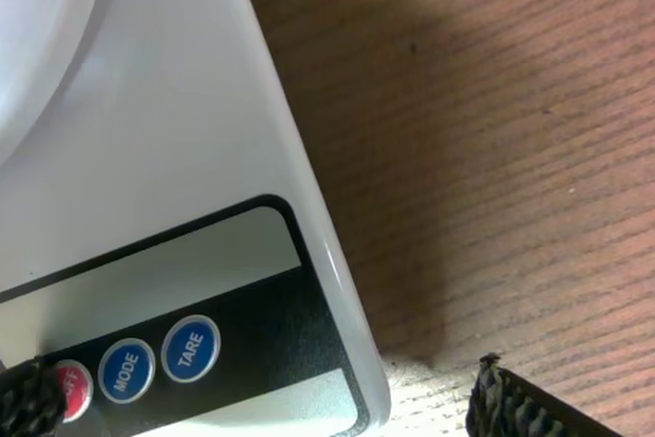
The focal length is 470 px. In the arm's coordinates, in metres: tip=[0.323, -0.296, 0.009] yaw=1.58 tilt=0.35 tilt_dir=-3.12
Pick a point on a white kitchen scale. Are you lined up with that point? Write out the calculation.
White kitchen scale: at (137, 260)
Going straight down, the gripper lands at: (264, 394)
Error right in the image ≈ -0.024 m
Error up in the image ≈ 0.029 m
Image right, in the arm's axes = (cos(yaw), sin(yaw)) = (cos(1.58), sin(1.58)) = (-0.009, 1.000)
Image up, in the arm's axes = (-sin(yaw), cos(yaw)) = (-1.000, -0.009)
Move = error right · image right + error up · image up = -0.024 · (-0.009, 1.000) + 0.029 · (-1.000, -0.009) = (-0.029, -0.024) m
New position = tip + move = (0.323, -0.296) + (-0.029, -0.024) = (0.294, -0.320) m
Length of the move = √((-0.029)² + (-0.024)²) = 0.038 m
Lined up (within 0.02 m)? 0.038 ≥ 0.02, so no
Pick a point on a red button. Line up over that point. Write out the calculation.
Red button: at (75, 380)
Going straight down, the gripper lands at: (264, 394)
Error right in the image ≈ -0.038 m
Error up in the image ≈ 0.003 m
Image right, in the arm's axes = (cos(yaw), sin(yaw)) = (cos(1.58), sin(1.58)) = (-0.009, 1.000)
Image up, in the arm's axes = (-sin(yaw), cos(yaw)) = (-1.000, -0.009)
Move = error right · image right + error up · image up = -0.038 · (-0.009, 1.000) + 0.003 · (-1.000, -0.009) = (-0.003, -0.038) m
New position = tip + move = (0.323, -0.296) + (-0.003, -0.038) = (0.320, -0.334) m
Length of the move = √((-0.003)² + (-0.038)²) = 0.038 m
Lined up already (within 0.02 m)? 0.038 ≥ 0.02, so no
